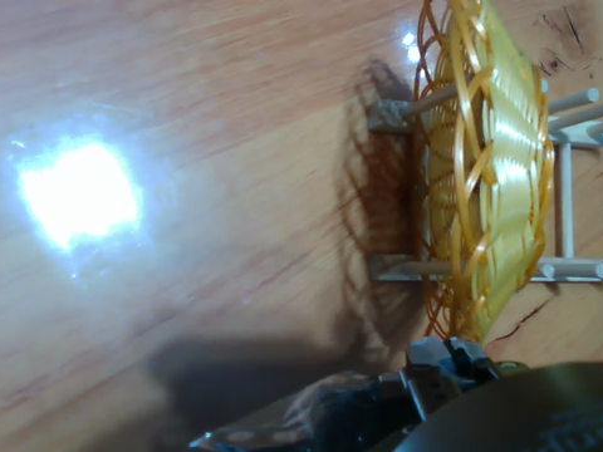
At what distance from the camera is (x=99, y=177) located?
1.205 feet

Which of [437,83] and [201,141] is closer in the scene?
[437,83]

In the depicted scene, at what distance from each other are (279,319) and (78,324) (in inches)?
4.92

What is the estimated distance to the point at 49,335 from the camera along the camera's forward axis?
35.4 cm

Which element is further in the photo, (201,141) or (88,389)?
(201,141)

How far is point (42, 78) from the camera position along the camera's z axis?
1.185 ft

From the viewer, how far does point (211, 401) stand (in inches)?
14.87

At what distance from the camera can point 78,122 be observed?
0.366m

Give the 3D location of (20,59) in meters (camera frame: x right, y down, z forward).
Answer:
(-0.168, -0.100, 0.359)

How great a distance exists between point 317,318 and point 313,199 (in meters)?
0.085

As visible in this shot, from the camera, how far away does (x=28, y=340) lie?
35.1cm

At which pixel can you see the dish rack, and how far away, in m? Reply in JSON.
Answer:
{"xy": [569, 188], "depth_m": 0.454}

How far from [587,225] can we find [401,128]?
7.59 inches

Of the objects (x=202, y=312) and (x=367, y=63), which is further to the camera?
(x=367, y=63)

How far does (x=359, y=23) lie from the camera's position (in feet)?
1.386

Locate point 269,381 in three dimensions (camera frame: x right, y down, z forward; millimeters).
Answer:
(-22, 105, 389)

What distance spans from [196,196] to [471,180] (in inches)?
8.57

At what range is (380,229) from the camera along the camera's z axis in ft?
1.373
